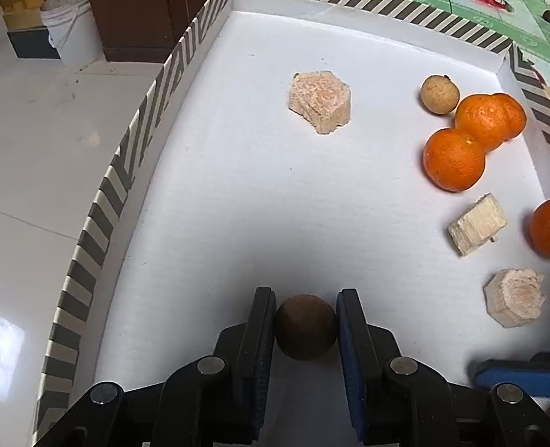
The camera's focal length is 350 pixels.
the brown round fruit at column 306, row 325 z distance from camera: 111 mm
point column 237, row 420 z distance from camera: 69 mm
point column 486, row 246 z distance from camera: 148 mm
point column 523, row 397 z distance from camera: 58 mm
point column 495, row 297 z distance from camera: 127 mm
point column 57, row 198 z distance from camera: 1071 mm
